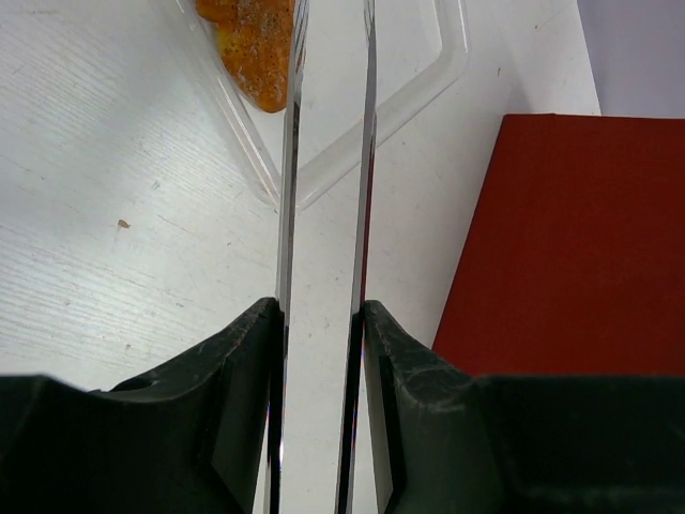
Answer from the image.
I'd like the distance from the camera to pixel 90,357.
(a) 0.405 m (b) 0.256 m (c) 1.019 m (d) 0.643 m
b
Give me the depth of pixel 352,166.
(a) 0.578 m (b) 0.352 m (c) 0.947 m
b
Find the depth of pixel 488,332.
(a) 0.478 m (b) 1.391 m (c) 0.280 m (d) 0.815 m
a
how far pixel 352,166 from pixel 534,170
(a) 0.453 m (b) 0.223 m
b
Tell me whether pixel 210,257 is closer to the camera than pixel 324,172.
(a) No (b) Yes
b
